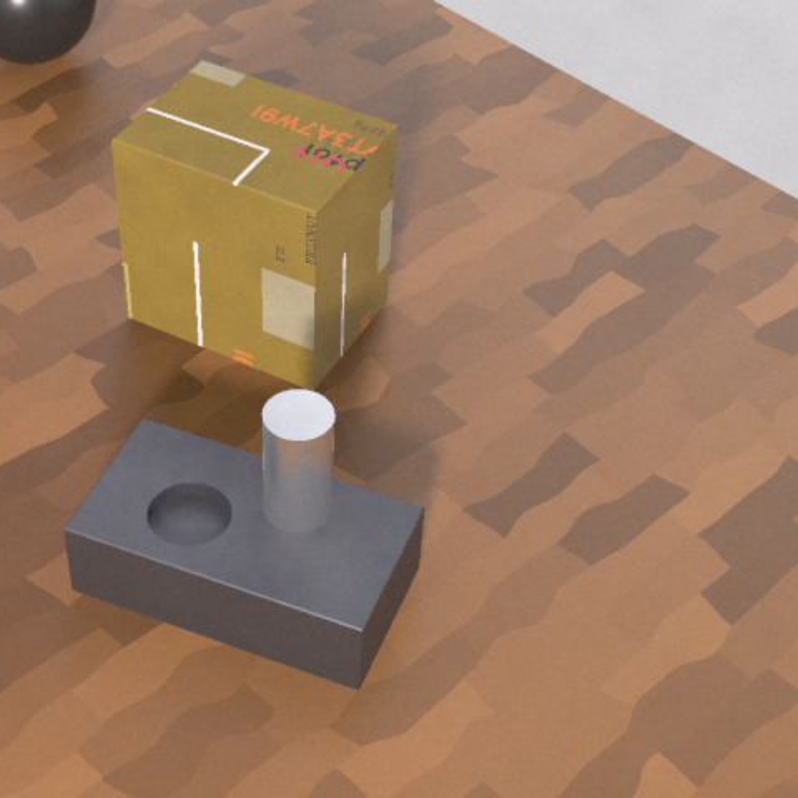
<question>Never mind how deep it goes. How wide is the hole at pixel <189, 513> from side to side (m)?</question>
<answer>about 0.027 m</answer>
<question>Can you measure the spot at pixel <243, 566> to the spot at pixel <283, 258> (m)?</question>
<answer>about 0.118 m</answer>
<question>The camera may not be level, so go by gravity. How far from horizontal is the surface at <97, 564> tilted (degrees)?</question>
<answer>about 90 deg</answer>
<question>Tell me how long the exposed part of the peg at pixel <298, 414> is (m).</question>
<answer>about 0.041 m</answer>
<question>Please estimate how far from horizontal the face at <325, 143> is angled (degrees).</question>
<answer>about 0 deg</answer>
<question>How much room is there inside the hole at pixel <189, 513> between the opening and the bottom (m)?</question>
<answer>about 0.006 m</answer>
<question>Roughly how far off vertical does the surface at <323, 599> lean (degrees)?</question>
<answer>about 90 deg</answer>
